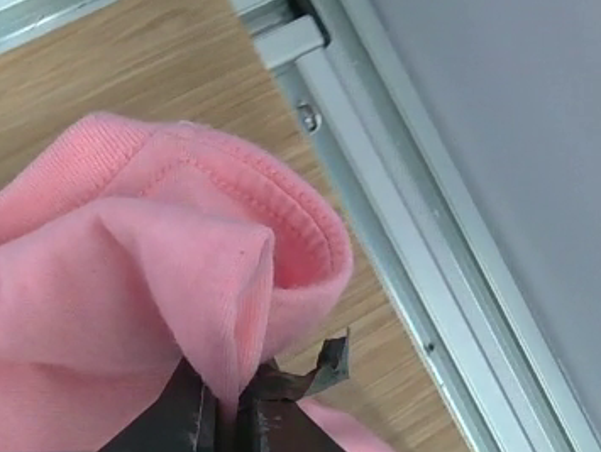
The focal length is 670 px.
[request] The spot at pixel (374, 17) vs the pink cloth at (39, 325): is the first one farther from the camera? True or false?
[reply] true
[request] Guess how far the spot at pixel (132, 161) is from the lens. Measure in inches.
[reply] 5.5 in
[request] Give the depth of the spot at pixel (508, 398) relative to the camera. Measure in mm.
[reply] 199 mm
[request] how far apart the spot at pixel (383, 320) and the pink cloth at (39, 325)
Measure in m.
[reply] 0.088 m
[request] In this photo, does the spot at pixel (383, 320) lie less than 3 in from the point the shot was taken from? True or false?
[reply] false
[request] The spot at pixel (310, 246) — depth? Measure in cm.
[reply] 13.4 cm
